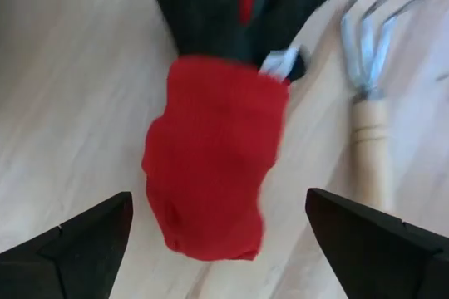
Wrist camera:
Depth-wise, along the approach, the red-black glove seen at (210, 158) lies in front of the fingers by 0.7 cm.
